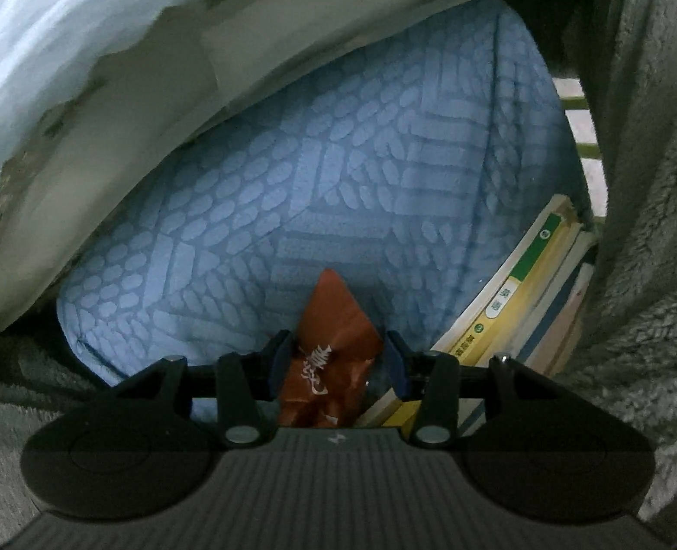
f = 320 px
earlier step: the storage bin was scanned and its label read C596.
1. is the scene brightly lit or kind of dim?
it's kind of dim, with dark shadowy areas around the edges.
2. How far does the red snack packet located at (331, 350) lie from the point of view of this shot in millimetres? Roughly is fine. Leave out the unit.
147
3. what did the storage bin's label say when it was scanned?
the bin's label read C596.
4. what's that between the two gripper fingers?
a small red packet with white writing
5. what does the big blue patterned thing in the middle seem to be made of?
it looks like soft textured fabric.
6. how far between the point at (481, 83) and the point at (504, 201)
Measure in millimetres. Roughly is fine. Leave out the unit.
74
7. Which is at a greater distance from the camera, the point at (423, 417) or the blue cushion located at (340, 186)?
blue cushion located at (340, 186)
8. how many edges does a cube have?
a cube has 12 edges.
